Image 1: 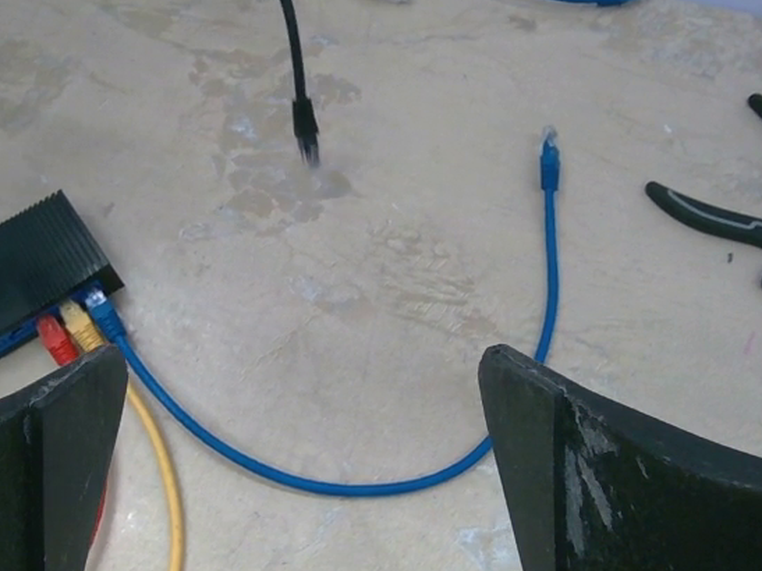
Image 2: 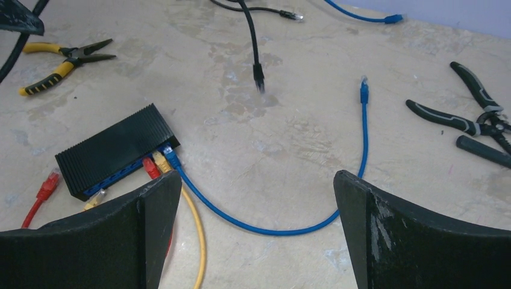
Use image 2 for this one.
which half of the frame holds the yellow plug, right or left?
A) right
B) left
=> B
